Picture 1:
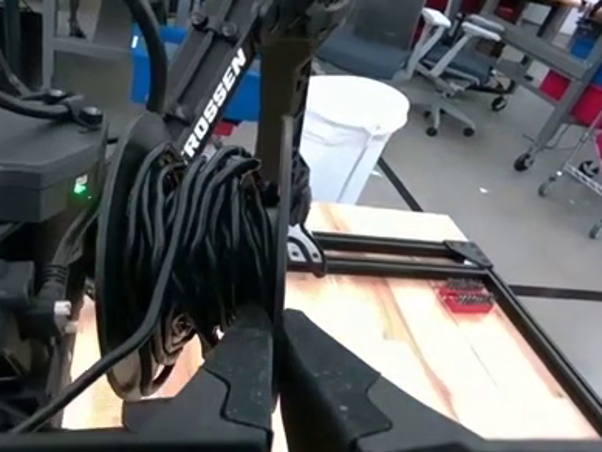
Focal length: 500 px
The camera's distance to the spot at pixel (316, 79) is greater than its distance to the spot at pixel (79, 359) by 148 cm.
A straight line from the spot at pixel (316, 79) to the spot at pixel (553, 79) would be 234 cm long.
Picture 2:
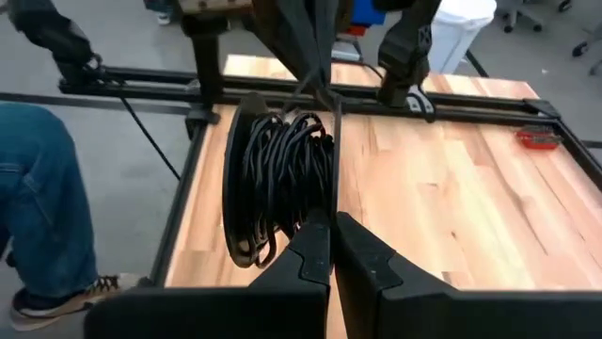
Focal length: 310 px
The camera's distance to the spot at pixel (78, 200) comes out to 71 cm.
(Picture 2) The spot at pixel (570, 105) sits 222 cm from the camera.
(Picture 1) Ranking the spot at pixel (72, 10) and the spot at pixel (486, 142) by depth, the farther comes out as the spot at pixel (486, 142).
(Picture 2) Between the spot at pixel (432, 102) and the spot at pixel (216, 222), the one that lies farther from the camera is the spot at pixel (432, 102).
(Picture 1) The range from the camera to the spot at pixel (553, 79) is 363 cm.
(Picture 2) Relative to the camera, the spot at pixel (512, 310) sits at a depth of 4 cm.
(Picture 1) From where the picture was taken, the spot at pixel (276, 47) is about 42 cm away.
